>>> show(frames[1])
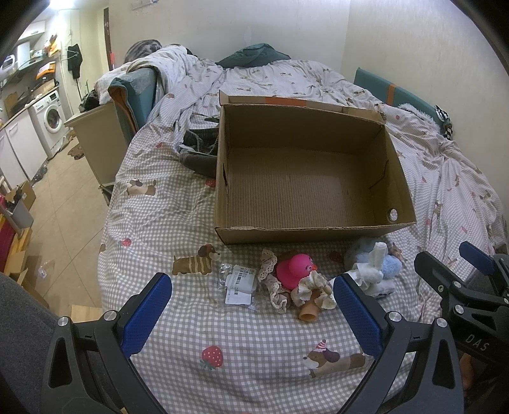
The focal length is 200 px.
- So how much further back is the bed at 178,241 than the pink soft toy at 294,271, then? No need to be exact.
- about 0.06 metres
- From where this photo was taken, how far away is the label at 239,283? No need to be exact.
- about 0.23 metres
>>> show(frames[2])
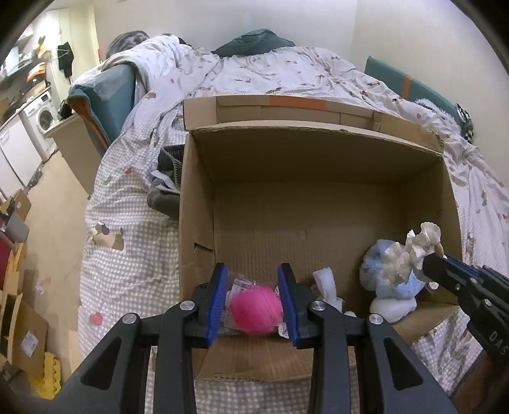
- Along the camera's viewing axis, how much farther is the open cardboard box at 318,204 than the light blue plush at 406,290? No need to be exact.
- about 0.09 metres
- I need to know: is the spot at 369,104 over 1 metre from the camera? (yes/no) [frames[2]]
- no
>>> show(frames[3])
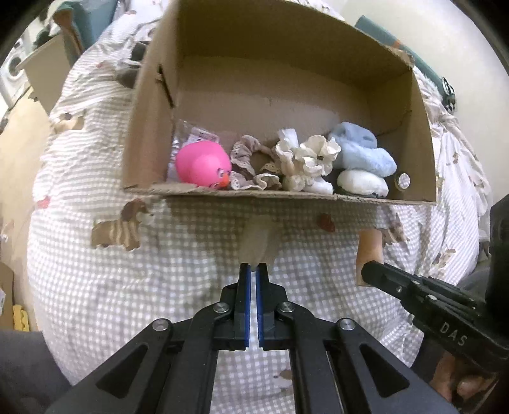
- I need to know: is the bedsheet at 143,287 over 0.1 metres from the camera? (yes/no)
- yes
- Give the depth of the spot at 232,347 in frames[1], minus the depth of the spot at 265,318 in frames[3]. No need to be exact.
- 0.09 metres
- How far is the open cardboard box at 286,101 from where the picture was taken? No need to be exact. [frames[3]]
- about 0.20 metres
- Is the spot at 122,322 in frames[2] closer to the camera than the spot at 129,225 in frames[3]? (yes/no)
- yes
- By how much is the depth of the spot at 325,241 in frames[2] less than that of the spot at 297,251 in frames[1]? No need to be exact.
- 0.06 metres
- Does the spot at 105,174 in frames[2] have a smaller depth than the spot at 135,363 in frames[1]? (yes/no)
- no
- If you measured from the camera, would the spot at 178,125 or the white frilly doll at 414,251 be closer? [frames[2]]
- the white frilly doll at 414,251
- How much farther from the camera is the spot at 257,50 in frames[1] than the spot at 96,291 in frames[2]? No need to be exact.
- 0.86 metres
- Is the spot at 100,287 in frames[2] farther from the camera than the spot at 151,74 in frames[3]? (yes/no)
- yes
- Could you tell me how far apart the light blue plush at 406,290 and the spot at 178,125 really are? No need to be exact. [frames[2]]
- about 0.53 metres
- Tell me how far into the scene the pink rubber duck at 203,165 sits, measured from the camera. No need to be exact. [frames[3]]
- about 0.14 metres
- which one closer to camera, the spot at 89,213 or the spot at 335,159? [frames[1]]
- the spot at 335,159
